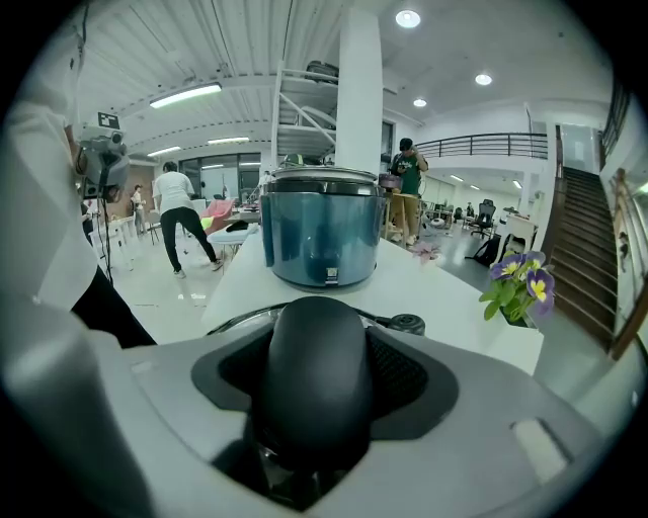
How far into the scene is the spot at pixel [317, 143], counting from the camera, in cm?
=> About 128 centimeters from the camera.
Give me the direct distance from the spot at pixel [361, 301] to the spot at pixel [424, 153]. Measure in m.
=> roughly 8.48 meters
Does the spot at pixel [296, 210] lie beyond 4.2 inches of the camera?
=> yes
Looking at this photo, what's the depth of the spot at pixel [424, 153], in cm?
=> The spot at pixel [424, 153] sits about 559 centimeters away.
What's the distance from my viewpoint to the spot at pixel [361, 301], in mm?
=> About 270 millimeters from the camera.
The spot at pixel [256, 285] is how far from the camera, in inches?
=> About 12 inches from the camera.
